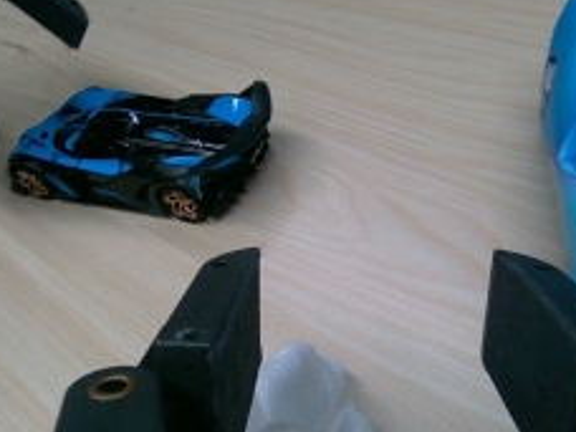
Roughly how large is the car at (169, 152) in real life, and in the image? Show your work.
Real span ≈ 13.0 cm
Edges: (8, 158), (265, 150)
Span in pixels = √((265 − 8)² + (158 − 150)²) = 257 px
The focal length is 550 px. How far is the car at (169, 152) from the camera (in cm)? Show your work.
Depth = focal length × real span ÷ span in pixels = 550 × 13.0 ÷ 257 = 27.8 cm
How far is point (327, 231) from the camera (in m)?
0.237
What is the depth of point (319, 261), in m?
0.226
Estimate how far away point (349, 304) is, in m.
0.209
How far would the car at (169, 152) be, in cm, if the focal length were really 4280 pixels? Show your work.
Depth = focal length × real span ÷ span in pixels = 4280 × 13.0 ÷ 257 = 216.5 cm
